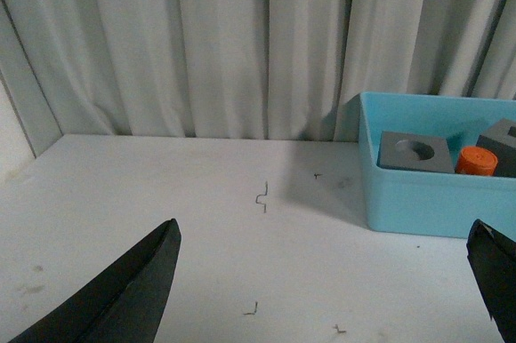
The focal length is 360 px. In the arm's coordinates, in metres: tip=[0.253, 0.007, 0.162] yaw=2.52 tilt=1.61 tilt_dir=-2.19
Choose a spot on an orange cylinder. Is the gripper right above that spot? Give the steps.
Orange cylinder: at (477, 161)
Where the gripper would land: below the picture
Offset right in the picture ≈ 0.250 m
Offset up in the picture ≈ 0.322 m
Picture right, in the arm's axes = (cos(yaw), sin(yaw)) = (cos(2.52), sin(2.52)) = (-0.813, 0.582)
Picture up, in the arm's axes = (-sin(yaw), cos(yaw)) = (-0.582, -0.813)
Move = offset right × picture right + offset up × picture up = 0.250 × (-0.813, 0.582) + 0.322 × (-0.582, -0.813) = (-0.391, -0.116) m
Goal = tip + move = (0.253, 0.007) + (-0.391, -0.116) = (-0.138, -0.109) m
Length of the move = √((-0.391)² + (-0.116)²) = 0.408 m
Lined up (within 0.02 m)? 0.408 ≥ 0.02, so no
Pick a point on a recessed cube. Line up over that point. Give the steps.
Recessed cube: at (410, 152)
Where the gripper would land: below the picture
Offset right in the picture ≈ 0.172 m
Offset up in the picture ≈ 0.354 m
Picture right, in the arm's axes = (cos(yaw), sin(yaw)) = (cos(2.52), sin(2.52)) = (-0.813, 0.582)
Picture up, in the arm's axes = (-sin(yaw), cos(yaw)) = (-0.582, -0.813)
Move = offset right × picture right + offset up × picture up = 0.172 × (-0.813, 0.582) + 0.354 × (-0.582, -0.813) = (-0.346, -0.188) m
Goal = tip + move = (0.253, 0.007) + (-0.346, -0.188) = (-0.093, -0.181) m
Length of the move = √((-0.346)² + (-0.188)²) = 0.394 m
Lined up before the move (within 0.02 m)? 0.394 ≥ 0.02, so no
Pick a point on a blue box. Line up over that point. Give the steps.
Blue box: at (431, 203)
Where the gripper would land: below the picture
Offset right in the picture ≈ 0.177 m
Offset up in the picture ≈ 0.268 m
Picture right, in the arm's axes = (cos(yaw), sin(yaw)) = (cos(2.52), sin(2.52)) = (-0.813, 0.582)
Picture up, in the arm's axes = (-sin(yaw), cos(yaw)) = (-0.582, -0.813)
Move = offset right × picture right + offset up × picture up = 0.177 × (-0.813, 0.582) + 0.268 × (-0.582, -0.813) = (-0.300, -0.115) m
Goal = tip + move = (0.253, 0.007) + (-0.300, -0.115) = (-0.047, -0.108) m
Length of the move = √((-0.300)² + (-0.115)²) = 0.321 m
Lined up before the move (within 0.02 m)? 0.321 ≥ 0.02, so no
